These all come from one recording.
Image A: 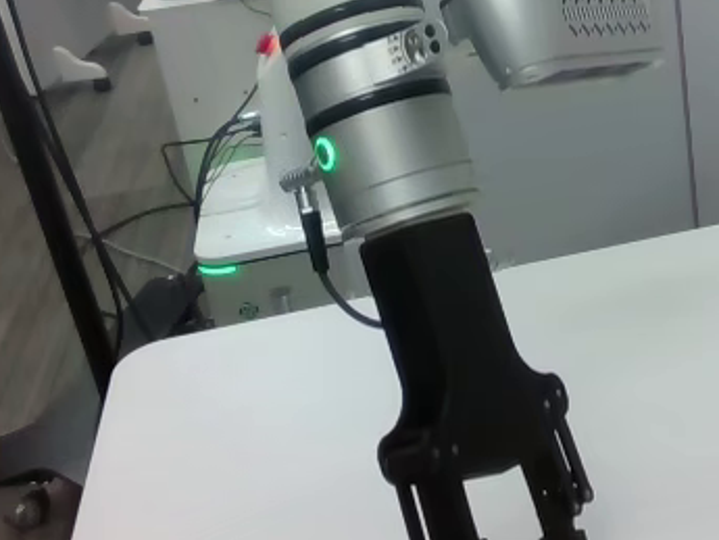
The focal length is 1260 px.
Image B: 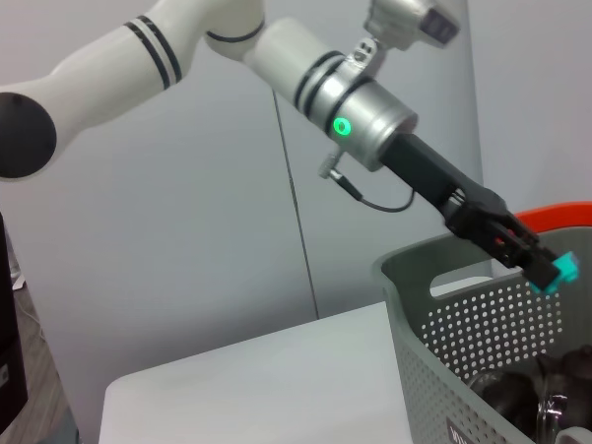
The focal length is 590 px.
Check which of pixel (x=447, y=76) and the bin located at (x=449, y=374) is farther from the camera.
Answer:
pixel (x=447, y=76)
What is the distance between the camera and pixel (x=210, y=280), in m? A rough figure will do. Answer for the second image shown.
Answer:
0.88
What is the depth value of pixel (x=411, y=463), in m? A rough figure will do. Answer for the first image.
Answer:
0.46
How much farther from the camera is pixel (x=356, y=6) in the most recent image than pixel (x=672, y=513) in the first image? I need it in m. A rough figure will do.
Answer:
0.24
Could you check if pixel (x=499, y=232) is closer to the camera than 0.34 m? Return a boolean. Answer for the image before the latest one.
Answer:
False
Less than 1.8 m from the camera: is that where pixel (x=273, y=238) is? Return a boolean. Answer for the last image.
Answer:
True
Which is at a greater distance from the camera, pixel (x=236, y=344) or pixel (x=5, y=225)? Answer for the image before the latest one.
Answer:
pixel (x=5, y=225)
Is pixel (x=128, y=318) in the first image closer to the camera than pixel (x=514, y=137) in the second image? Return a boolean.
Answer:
False
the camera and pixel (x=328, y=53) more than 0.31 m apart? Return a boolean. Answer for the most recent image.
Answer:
True
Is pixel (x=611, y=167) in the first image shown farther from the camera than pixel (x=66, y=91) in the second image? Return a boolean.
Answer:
True
